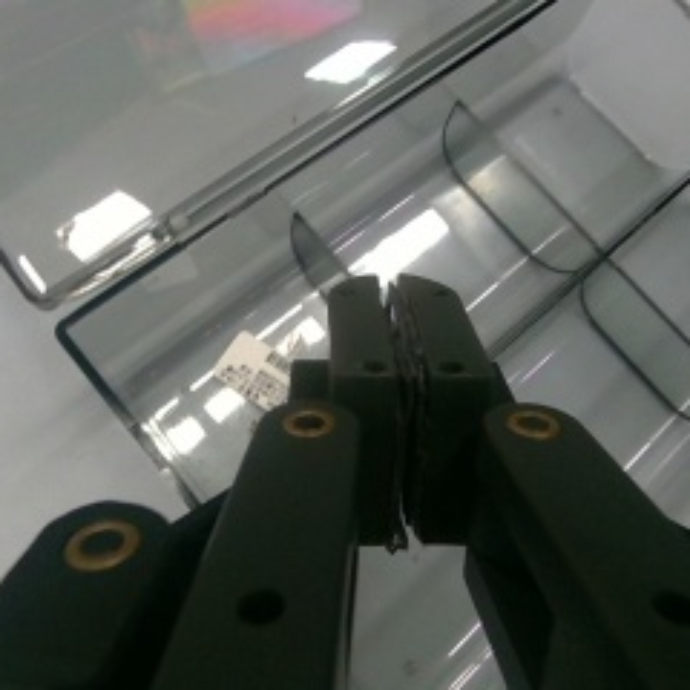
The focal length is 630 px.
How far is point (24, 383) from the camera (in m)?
0.160
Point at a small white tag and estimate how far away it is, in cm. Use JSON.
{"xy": [254, 369], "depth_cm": 16.6}
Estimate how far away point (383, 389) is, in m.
0.085
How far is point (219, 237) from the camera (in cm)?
16.0
